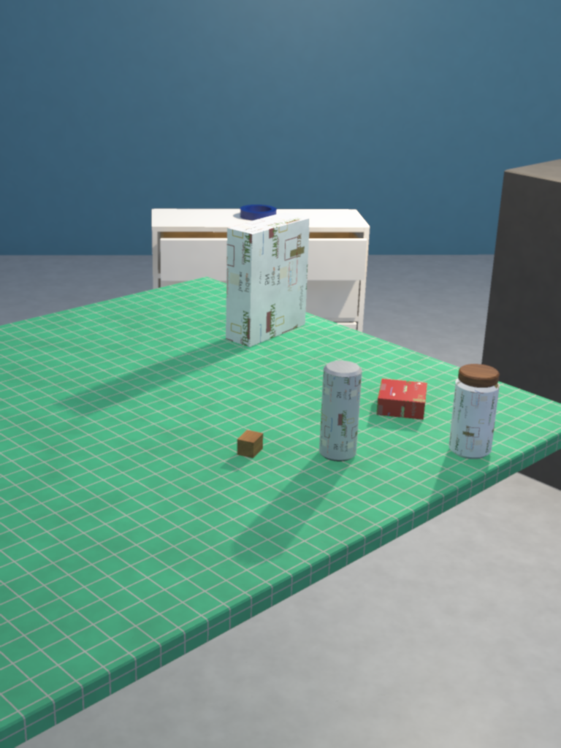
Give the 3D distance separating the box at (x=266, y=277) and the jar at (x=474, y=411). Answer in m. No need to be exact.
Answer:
roughly 0.5 metres
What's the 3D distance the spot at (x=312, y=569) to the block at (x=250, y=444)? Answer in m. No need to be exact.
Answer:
roughly 0.3 metres
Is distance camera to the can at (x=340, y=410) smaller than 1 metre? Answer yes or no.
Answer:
no
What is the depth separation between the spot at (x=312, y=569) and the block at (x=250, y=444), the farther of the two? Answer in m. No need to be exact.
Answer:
roughly 0.2 metres
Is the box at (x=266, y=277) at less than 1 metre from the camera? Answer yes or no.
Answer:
no
